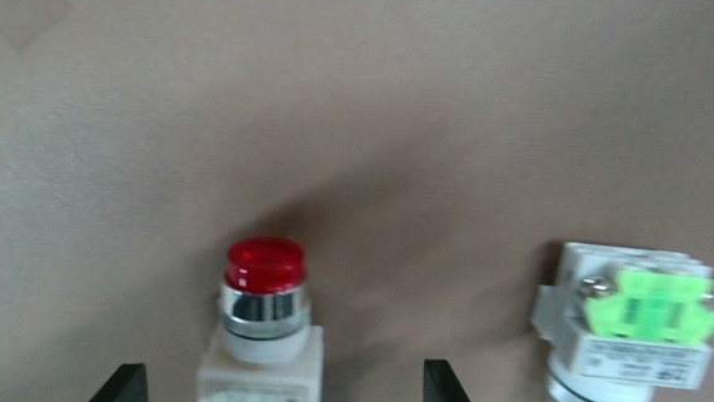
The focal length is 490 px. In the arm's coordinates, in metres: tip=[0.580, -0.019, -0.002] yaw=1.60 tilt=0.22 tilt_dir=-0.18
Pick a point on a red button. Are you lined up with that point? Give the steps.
Red button: at (260, 348)
Where the gripper would land: (287, 374)
Offset right in the picture ≈ -0.005 m
Offset up in the picture ≈ 0.020 m
Picture right, in the arm's axes = (cos(yaw), sin(yaw)) = (cos(1.60), sin(1.60)) = (-0.029, 1.000)
Picture up, in the arm's axes = (-sin(yaw), cos(yaw)) = (-1.000, -0.029)
Move = offset right × picture right + offset up × picture up = -0.005 × (-0.029, 1.000) + 0.020 × (-1.000, -0.029) = (-0.020, -0.006) m
Target = tip + move = (0.580, -0.019) + (-0.020, -0.006) = (0.560, -0.025) m
Length of the move = √((-0.020)² + (-0.006)²) = 0.021 m
Lined up (within 0.02 m)? 0.021 ≥ 0.02, so no
